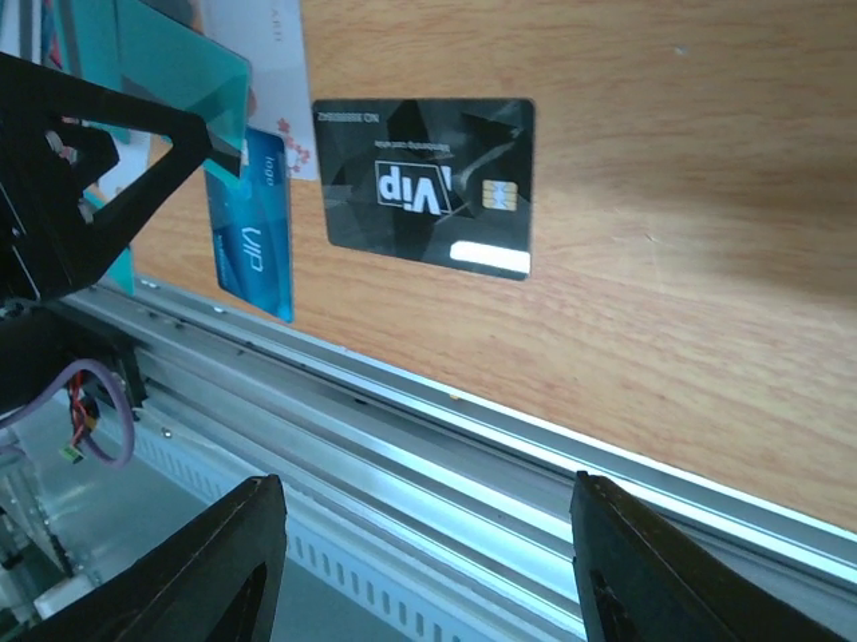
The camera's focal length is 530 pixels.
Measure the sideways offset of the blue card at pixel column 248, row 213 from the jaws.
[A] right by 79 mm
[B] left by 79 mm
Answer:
[B]
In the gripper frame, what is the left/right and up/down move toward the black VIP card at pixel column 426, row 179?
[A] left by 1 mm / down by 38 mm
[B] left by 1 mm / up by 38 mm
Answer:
[B]
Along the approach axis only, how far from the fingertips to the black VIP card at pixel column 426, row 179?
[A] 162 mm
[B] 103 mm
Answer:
[B]
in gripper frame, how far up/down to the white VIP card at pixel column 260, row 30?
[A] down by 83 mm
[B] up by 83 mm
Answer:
[B]
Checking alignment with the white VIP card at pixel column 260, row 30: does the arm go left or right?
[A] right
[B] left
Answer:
[B]
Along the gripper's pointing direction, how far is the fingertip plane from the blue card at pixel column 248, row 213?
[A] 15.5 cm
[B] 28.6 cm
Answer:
[A]
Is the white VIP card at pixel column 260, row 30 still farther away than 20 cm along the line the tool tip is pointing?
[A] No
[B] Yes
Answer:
[A]
